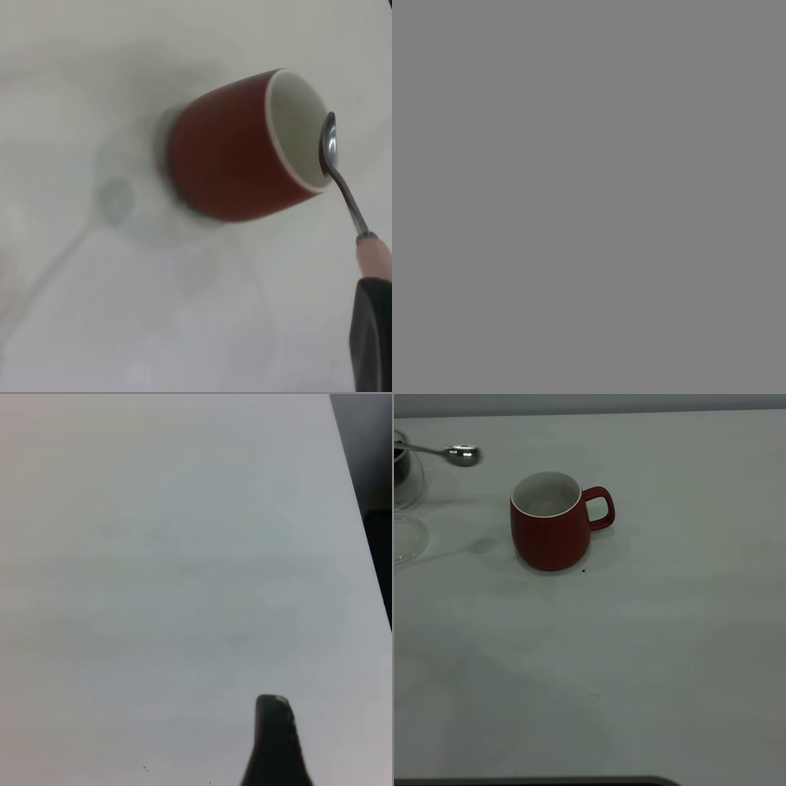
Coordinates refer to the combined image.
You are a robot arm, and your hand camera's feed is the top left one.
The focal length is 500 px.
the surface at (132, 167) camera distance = 31.6 cm
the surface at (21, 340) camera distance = 24.5 cm
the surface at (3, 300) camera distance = 24.3 cm
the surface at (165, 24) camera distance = 37.1 cm
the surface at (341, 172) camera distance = 51.0 cm
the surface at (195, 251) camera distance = 33.8 cm
